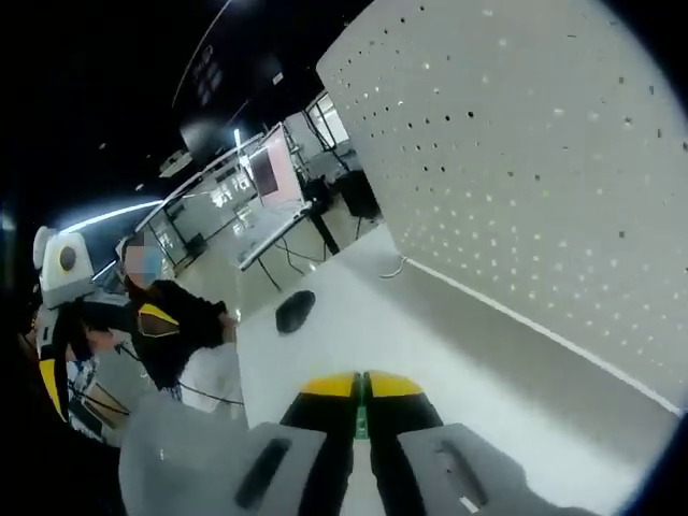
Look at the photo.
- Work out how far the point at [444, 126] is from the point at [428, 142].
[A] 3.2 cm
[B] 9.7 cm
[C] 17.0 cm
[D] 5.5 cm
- [A]
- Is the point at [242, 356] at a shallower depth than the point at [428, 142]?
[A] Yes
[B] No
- [B]
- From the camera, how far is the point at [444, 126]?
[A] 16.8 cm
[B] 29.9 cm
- [A]
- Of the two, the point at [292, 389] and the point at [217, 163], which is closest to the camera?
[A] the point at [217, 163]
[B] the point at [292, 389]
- [B]
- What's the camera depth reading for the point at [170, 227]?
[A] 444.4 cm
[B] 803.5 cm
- [A]
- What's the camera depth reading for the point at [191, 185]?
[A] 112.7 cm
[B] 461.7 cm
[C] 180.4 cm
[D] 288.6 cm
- [B]
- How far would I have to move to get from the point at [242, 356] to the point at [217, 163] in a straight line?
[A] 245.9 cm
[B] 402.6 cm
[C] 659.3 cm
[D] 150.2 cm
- [C]
